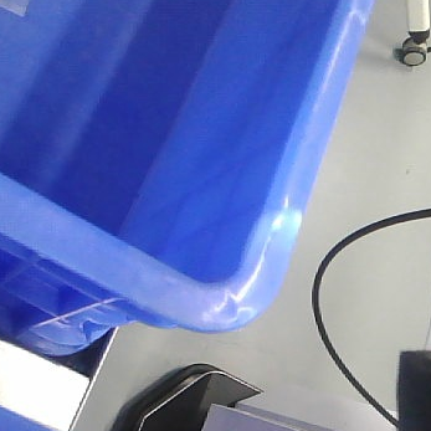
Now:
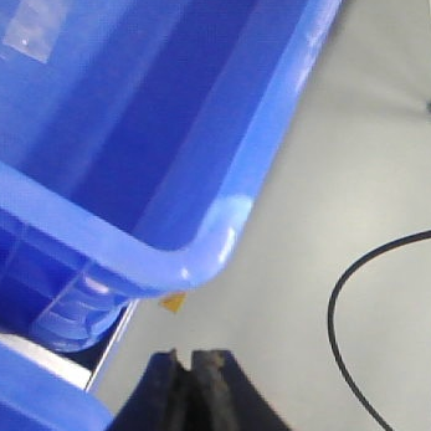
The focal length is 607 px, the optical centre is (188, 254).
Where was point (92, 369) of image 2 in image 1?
[90, 377]
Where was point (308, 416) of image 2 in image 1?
[271, 367]
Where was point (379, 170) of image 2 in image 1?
[344, 119]
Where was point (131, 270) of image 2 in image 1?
[172, 310]
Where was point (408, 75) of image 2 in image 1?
[375, 18]
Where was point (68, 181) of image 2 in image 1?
[54, 160]
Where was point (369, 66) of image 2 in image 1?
hidden
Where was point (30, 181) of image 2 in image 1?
[49, 205]
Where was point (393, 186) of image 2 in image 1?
[357, 136]
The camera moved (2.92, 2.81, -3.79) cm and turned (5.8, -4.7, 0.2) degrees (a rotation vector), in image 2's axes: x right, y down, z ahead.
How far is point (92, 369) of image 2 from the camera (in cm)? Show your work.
In image 1: (90, 377)
Lens distortion: small
With the camera's turn undone = (90, 377) rotated by (-5.8, 4.7, -0.2) degrees = (139, 441)
Shift in y = 441 - 369 = 72 px
Pixels from centre = 441 - 254 = 187 px
Depth = (focal length * move down - pixels from centre * move ahead) / shift = (607 * 2.81 - 187 * (-3.79)) / 72 = (1705.67 - (-708.73)) / 72 = 2414.4 / 72 = 33.5 cm
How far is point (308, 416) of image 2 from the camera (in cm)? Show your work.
In image 1: (271, 367)
Lens distortion: small
With the camera's turn undone = (271, 367) rotated by (-5.8, 4.7, -0.2) degrees = (326, 434)
Shift in x = 326 - 308 = 18 px
Pixels from centre = 326 - 188 = 138 px
Depth = (focal length * move right - pixels from centre * move ahead) / shift = (607 * 2.92 - 138 * (-3.79)) / 18 = (1772.44 - (-523.02)) / 18 = 2295.46 / 18 = 127.5 cm
